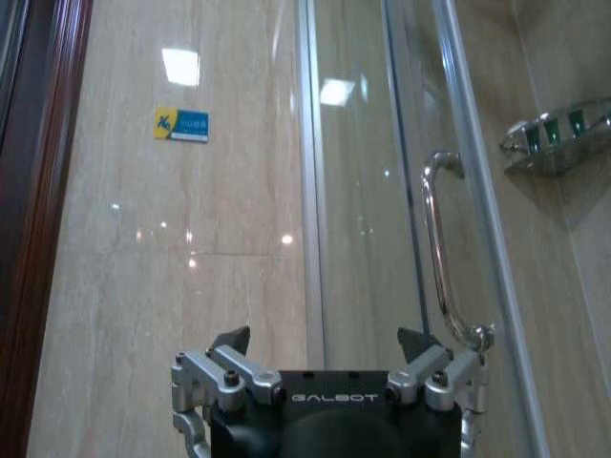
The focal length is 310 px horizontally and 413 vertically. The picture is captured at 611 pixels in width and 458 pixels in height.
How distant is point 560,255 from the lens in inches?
38.49

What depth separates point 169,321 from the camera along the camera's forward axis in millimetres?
632

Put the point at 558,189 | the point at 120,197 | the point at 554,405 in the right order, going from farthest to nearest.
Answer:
the point at 558,189
the point at 554,405
the point at 120,197

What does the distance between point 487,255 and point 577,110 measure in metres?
0.977

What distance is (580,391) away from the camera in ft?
2.853

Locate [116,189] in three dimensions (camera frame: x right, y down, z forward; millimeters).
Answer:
(-422, -71, 670)

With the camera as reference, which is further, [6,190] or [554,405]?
[554,405]

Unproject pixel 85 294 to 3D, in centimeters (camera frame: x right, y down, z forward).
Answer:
(-44.5, 9.2, 60.6)

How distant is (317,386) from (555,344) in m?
1.047

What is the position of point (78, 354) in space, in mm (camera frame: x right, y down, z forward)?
(-438, 173, 578)

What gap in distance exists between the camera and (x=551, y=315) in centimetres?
90.9

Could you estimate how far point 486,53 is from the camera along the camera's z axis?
1.121 meters

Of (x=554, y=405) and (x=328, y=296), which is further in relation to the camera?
(x=554, y=405)

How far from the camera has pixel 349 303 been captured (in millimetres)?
712

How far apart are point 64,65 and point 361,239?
73.7 centimetres

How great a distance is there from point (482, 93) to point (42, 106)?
124.4 cm

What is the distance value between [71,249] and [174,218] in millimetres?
200

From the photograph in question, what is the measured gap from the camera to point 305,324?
0.701 m

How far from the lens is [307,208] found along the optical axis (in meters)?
0.757

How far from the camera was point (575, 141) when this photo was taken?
95.3 cm

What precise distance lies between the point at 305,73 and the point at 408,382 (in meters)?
0.813

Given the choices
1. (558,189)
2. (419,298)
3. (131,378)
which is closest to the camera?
(419,298)

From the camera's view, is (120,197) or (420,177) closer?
(420,177)
